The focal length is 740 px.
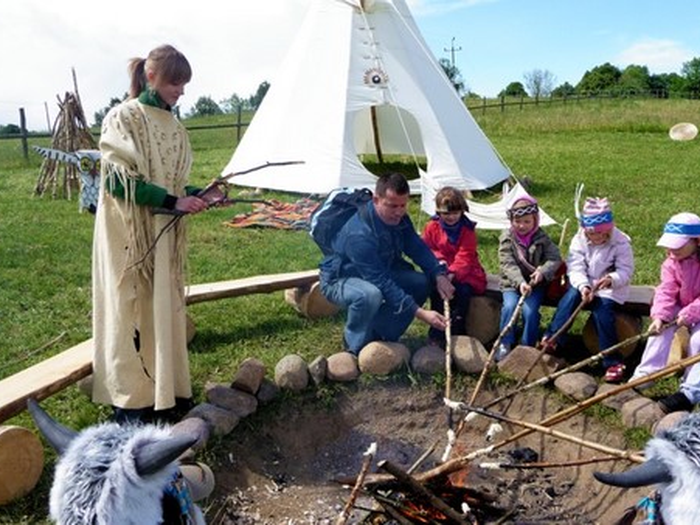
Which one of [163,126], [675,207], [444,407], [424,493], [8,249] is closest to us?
[424,493]

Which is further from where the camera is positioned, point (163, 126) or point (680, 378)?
point (680, 378)

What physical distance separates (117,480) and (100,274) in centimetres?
174

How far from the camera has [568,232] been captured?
7601 millimetres

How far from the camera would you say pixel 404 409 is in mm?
3984

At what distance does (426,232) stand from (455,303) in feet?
1.72

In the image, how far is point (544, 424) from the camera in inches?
126

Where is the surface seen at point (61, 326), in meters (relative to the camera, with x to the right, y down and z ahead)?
(-1.99, 0.45, 5.28)

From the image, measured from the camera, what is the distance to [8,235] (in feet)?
26.7

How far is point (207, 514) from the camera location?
3.18 metres

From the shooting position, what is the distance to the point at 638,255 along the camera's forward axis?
658 centimetres

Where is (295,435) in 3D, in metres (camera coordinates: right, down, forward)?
(-0.27, 0.88, 3.80)

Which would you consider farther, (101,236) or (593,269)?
(593,269)

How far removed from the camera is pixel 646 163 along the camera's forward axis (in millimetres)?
13089

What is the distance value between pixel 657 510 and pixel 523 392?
1.85 meters

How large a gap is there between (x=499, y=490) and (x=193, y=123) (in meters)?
22.6

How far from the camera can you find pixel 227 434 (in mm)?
3633

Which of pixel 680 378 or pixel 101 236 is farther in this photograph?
pixel 680 378

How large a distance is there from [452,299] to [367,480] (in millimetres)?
1796

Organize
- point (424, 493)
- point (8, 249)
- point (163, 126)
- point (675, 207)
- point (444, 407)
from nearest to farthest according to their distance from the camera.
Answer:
point (424, 493) < point (163, 126) < point (444, 407) < point (8, 249) < point (675, 207)

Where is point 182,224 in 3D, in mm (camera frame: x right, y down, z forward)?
(-793, -180, 3587)

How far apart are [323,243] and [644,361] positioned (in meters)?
1.99

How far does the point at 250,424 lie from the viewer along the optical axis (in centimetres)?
374
